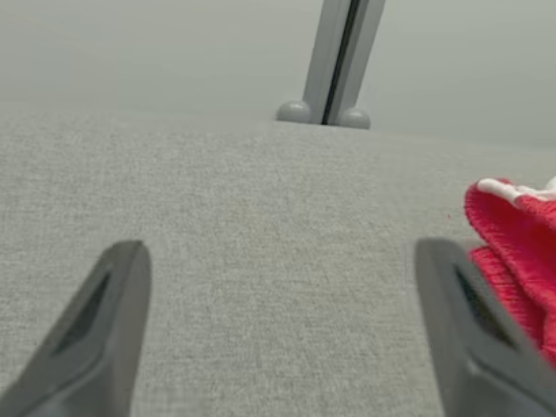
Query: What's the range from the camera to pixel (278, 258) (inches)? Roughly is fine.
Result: 11
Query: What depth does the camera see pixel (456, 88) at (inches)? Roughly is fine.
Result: 30
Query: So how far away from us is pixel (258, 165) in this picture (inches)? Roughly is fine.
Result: 14
